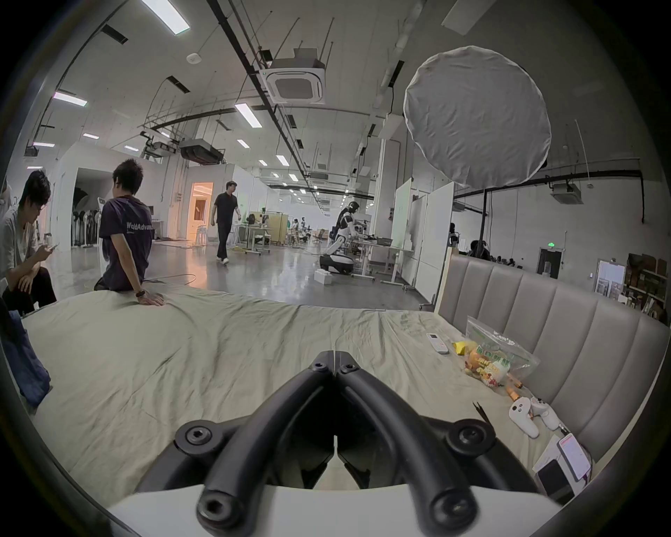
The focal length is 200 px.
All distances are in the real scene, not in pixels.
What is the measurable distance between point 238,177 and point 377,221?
204.76 inches

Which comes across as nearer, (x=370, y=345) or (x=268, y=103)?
(x=370, y=345)

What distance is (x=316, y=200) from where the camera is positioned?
6869 millimetres

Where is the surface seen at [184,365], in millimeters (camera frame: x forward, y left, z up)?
(376, 393, -252)

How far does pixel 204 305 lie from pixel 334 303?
5.734ft

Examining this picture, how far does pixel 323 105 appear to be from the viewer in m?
4.91

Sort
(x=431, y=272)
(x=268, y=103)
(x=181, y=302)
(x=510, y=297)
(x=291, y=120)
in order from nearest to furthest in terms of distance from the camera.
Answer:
(x=510, y=297), (x=181, y=302), (x=431, y=272), (x=268, y=103), (x=291, y=120)

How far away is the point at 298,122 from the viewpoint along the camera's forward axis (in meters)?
5.72

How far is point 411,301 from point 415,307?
275 millimetres

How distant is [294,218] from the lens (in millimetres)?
6983

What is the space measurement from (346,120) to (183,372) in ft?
23.96

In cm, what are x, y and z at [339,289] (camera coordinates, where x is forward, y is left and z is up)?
(304.1, -5.2, -32.3)

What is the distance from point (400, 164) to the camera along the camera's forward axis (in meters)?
5.42

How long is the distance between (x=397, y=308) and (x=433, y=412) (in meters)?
2.19

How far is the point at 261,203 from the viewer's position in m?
6.88

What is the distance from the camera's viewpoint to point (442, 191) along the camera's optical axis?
253.4cm

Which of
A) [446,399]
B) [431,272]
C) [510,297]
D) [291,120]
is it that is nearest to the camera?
[446,399]

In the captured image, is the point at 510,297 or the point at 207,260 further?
the point at 207,260

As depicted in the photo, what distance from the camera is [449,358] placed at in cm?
58.2

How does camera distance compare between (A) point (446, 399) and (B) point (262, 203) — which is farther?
(B) point (262, 203)

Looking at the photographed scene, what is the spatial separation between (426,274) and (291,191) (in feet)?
19.09

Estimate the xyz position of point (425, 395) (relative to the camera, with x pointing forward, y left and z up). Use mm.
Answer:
(411, -233, -329)

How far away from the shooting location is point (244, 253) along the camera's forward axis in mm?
5113
